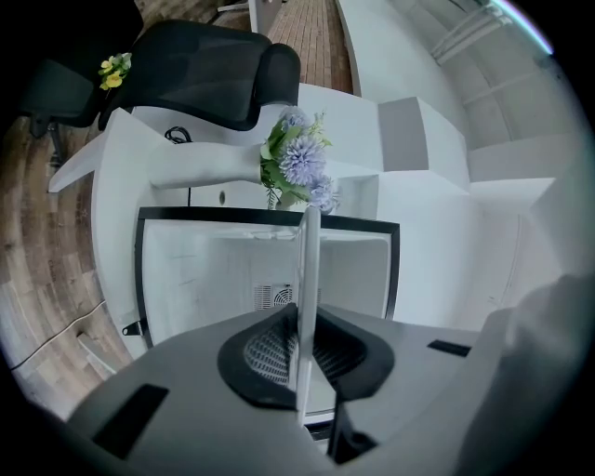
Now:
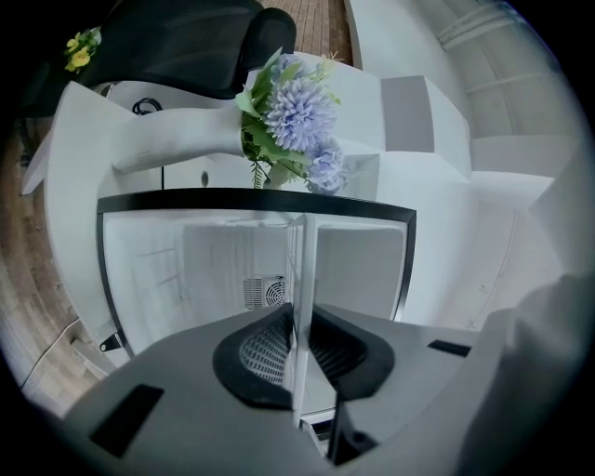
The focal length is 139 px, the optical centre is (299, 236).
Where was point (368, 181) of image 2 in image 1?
[369, 199]
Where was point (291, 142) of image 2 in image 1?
[296, 180]
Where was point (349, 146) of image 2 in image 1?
[349, 169]
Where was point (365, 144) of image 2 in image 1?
[364, 166]
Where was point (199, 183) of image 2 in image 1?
[218, 201]
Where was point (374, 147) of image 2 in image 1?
[372, 168]
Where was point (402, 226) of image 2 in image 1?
[386, 237]
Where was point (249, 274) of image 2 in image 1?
[260, 282]
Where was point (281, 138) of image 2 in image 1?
[289, 178]
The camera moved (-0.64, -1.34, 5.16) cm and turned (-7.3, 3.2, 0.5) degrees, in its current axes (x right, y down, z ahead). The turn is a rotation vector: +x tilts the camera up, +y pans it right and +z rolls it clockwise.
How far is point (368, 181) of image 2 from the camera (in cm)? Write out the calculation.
Match in image 1: (369, 199)
Lens distortion: too large to triangulate
Estimated depth ≈ 57.1 cm
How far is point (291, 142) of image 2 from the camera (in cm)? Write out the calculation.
Match in image 1: (296, 180)
Lens distortion: too large to triangulate
Estimated depth ≈ 9.5 cm
